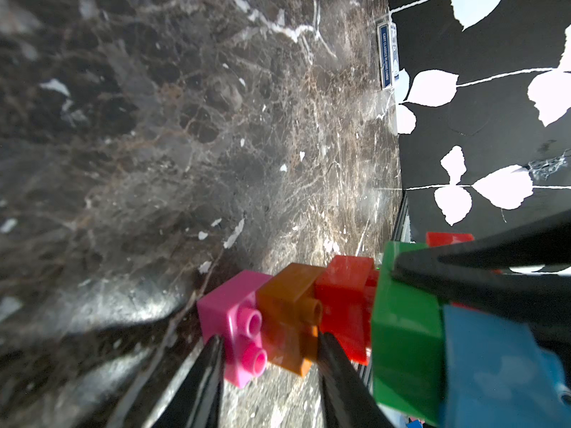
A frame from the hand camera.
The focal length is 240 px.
Operator: Tell me the distance between the camera and point 403,218.
Robot: Somewhere near 64.1 cm.
Operator: Is the blue-patterned card box located at 387,55 less than 30 cm out from the lens?
Robot: No.
Operator: How far off is point 536,126 from whoever took this picture?
Robot: Approximately 53.7 cm.
Operator: Given point 127,381 and point 355,325, return the one farther from the camera.
Robot: Point 355,325, by depth.
Operator: Depth reading at point 473,63?
Robot: Roughly 52.9 cm from the viewpoint.
Operator: how far away is point 355,325 from the blue-patterned card box located at 387,55
Robot: The distance is about 43.3 cm.
